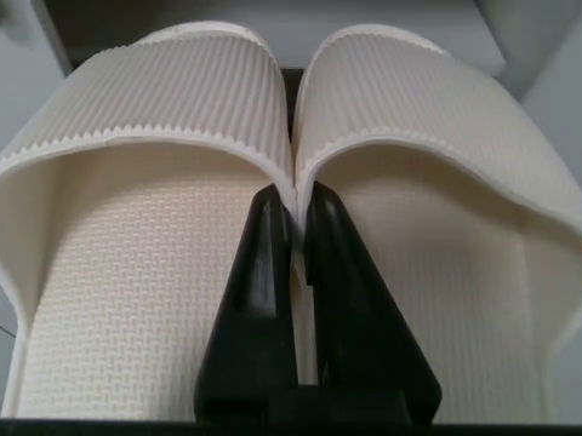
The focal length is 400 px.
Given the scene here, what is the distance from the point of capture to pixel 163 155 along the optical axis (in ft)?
0.774

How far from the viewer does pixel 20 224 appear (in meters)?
0.204

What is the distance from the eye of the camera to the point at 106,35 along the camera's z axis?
0.379 m

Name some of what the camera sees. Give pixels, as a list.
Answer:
- cream ribbed foam slippers [154,133]

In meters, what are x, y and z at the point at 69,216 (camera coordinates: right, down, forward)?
(-0.130, -0.001, 0.223)

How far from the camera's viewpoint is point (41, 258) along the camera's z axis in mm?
220

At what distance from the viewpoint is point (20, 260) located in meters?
0.204

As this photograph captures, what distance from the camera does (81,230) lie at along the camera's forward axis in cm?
21.4

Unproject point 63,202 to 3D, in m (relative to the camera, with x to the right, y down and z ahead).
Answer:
(-0.129, -0.009, 0.216)

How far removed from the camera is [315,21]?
414 mm

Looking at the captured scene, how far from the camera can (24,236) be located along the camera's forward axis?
20.8 cm
